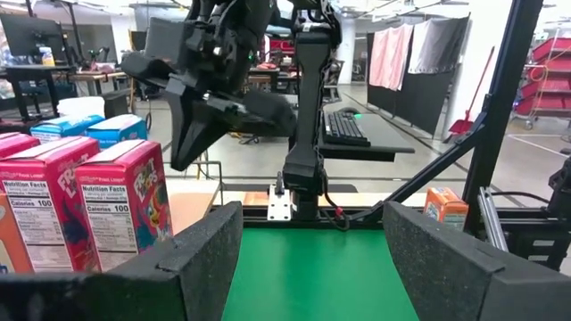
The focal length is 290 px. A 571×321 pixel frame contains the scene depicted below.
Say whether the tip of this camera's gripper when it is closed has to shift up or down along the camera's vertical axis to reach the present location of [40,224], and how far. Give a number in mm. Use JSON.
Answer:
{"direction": "down", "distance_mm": 34}

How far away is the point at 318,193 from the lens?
60.7 cm

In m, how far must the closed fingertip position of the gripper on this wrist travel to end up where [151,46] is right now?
0.206

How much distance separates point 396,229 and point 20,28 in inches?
177.10

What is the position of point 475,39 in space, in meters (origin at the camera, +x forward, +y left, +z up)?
(3.756, -2.457, 1.622)

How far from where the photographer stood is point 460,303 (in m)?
0.066

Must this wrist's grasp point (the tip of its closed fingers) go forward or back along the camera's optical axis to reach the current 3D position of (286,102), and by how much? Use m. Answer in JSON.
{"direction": "forward", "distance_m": 0.151}

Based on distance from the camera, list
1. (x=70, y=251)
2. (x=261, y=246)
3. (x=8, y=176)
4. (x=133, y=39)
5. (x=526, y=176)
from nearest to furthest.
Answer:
(x=8, y=176) < (x=70, y=251) < (x=261, y=246) < (x=526, y=176) < (x=133, y=39)

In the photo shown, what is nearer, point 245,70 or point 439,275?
point 439,275

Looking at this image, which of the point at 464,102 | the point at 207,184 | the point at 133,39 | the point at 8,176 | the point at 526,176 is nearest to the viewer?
the point at 8,176

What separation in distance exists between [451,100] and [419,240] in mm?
4759

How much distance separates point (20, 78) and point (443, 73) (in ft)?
17.370

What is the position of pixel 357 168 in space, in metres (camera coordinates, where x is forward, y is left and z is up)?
(3.139, -0.752, -0.064)

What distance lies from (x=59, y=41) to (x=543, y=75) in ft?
22.638

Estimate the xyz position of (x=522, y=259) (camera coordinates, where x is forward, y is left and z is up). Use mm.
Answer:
(64, -52, -22)

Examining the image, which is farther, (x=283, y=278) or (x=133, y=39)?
(x=133, y=39)

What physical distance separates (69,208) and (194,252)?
25.8 cm

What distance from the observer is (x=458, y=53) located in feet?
12.944

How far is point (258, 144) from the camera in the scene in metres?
3.781

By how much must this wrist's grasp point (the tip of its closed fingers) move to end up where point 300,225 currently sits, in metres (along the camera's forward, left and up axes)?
(0.510, -0.016, -0.114)

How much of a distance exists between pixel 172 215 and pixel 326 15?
40.9cm

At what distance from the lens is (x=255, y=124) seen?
0.297 meters

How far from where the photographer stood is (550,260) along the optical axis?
651 millimetres

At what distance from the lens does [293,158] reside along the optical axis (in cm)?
58.0

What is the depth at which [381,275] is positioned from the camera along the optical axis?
1.631 feet

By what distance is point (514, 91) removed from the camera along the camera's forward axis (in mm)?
527

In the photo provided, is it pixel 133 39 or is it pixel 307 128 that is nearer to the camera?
pixel 307 128
